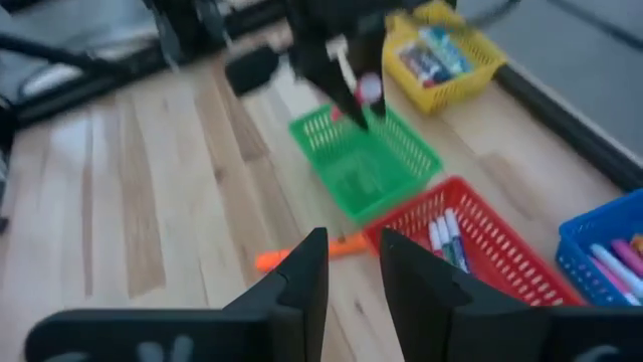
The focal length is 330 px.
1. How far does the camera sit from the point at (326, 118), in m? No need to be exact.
I'd say 0.41 m.
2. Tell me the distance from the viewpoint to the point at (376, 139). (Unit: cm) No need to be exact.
Its depth is about 42 cm.
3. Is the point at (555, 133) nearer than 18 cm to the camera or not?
No.
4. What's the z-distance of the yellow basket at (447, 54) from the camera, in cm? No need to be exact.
The camera is 44 cm from the yellow basket at (447, 54).
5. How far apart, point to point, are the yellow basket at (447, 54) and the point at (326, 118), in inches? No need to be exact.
About 8 in.
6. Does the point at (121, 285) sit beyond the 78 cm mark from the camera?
No.
